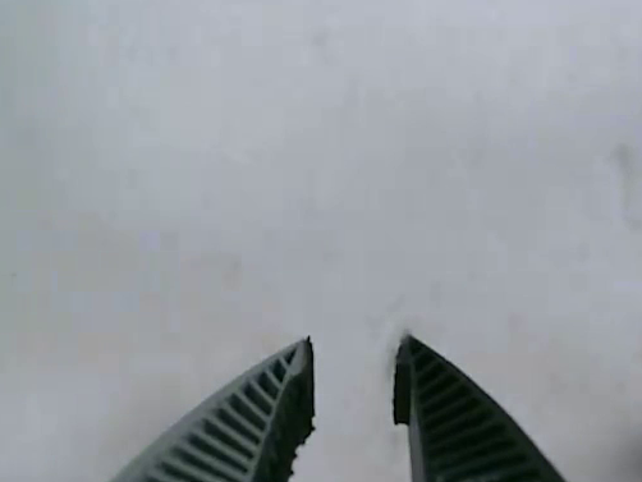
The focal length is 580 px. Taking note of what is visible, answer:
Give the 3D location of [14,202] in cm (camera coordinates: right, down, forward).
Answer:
(-8.4, -1.1, 16.2)

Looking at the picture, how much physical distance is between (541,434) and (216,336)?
0.10 m

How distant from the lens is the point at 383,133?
16.6cm

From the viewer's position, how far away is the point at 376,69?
6.55 inches

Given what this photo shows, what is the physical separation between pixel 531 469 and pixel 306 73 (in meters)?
0.12

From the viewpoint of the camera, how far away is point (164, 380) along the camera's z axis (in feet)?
0.54

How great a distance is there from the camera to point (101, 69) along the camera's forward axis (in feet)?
0.53

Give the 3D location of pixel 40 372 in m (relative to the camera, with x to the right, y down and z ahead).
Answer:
(-0.077, 0.036, 0.162)

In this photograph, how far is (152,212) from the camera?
0.16 meters

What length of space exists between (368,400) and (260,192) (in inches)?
2.63

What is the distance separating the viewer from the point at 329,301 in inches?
6.50

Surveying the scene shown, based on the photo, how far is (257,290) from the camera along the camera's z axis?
164mm

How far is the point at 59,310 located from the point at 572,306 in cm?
14.5

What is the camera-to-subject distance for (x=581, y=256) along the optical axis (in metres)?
0.17

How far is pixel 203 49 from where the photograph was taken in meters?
0.16

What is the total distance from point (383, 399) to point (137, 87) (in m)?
0.11

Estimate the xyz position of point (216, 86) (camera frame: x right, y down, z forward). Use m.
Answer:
(-0.029, -0.043, 0.164)

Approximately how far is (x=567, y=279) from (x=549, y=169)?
32 millimetres
